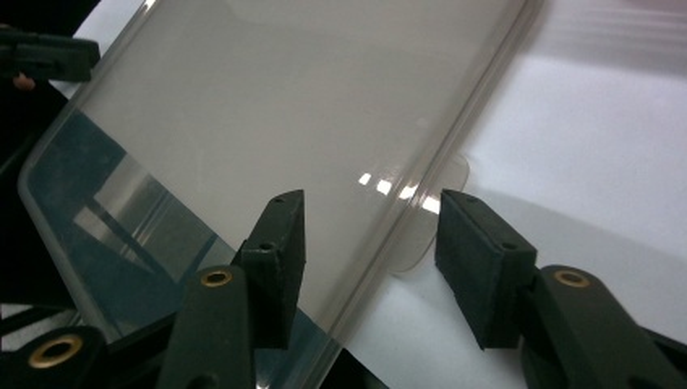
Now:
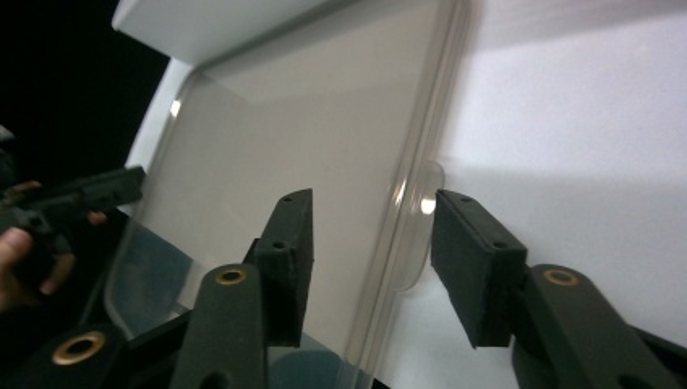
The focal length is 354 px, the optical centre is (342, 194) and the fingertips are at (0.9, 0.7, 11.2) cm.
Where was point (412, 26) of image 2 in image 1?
[475, 6]
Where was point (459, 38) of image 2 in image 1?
[520, 34]
